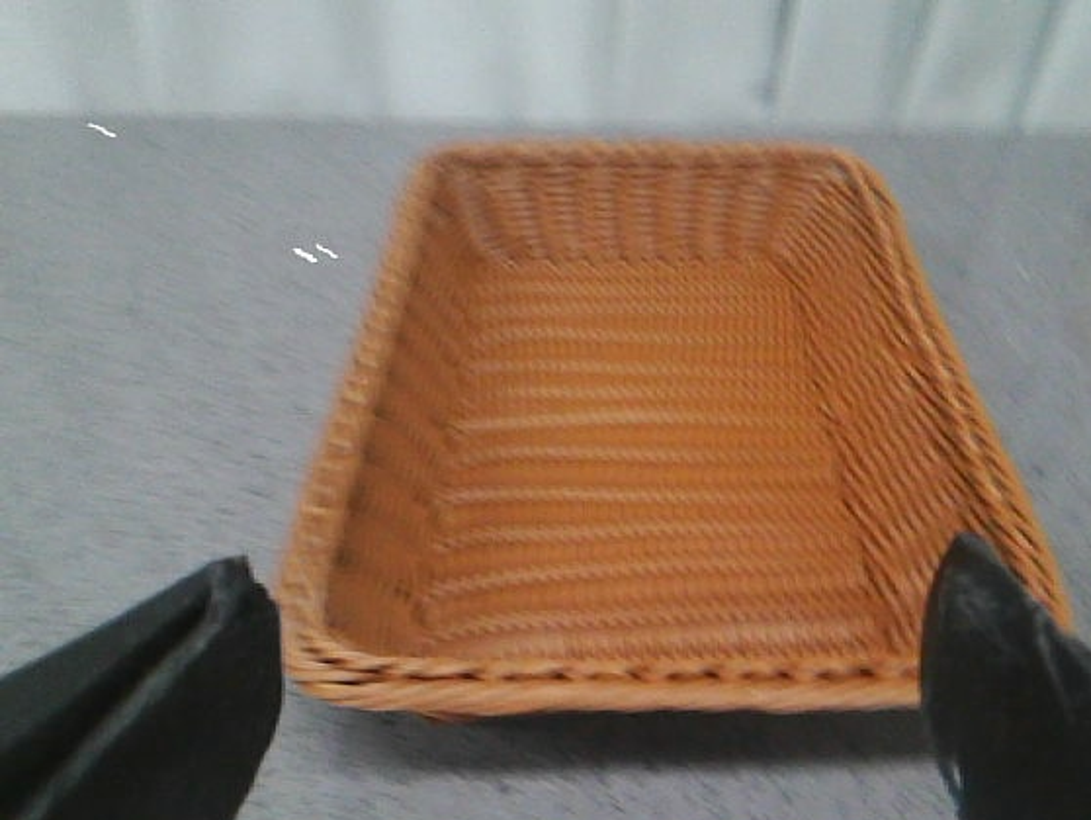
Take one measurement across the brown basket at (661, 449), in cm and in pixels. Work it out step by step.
True span ~ 23.9 cm
Edges: (327, 431), (988, 423)
Span in the image = sqrt((988 - 327)**2 + (431 - 423)**2) = 661 px
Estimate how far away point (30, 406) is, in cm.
43.6
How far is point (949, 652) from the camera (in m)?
0.099
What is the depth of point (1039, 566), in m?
0.304
